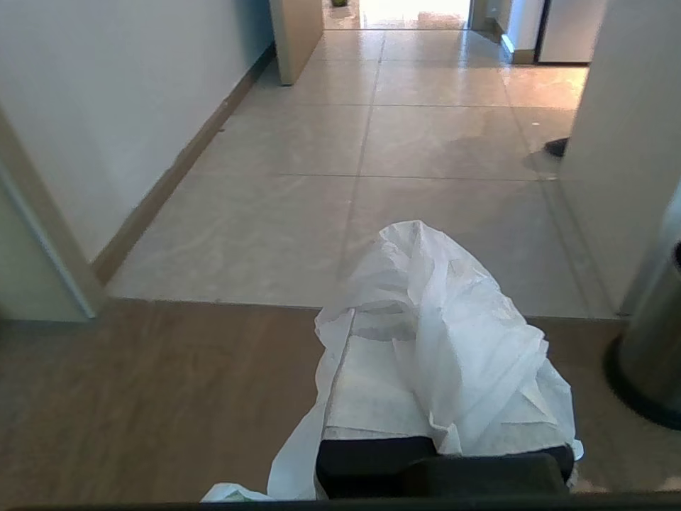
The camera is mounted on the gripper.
Q: Distance of point [82, 475] from the lens (mm)? Leave out the unit.
A: 841
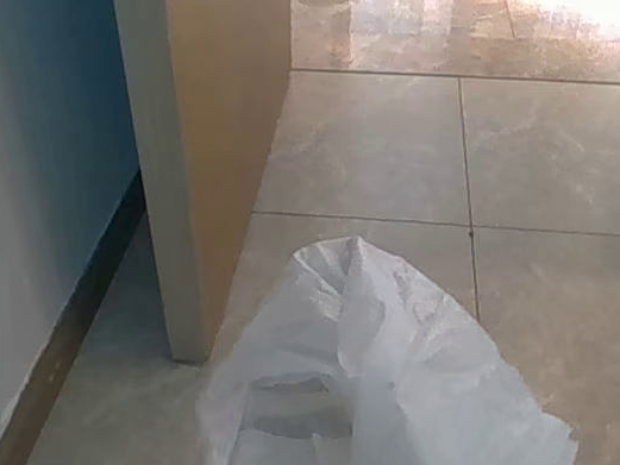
Q: Distance of point [569, 222] from the lens (mm)? Leave out the unit.
A: 1419
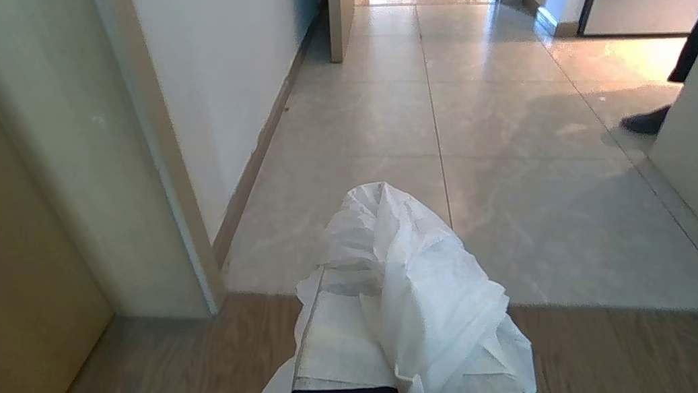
Q: Distance of point [122, 358] from the lens (mm)? Leave out the unit.
A: 896
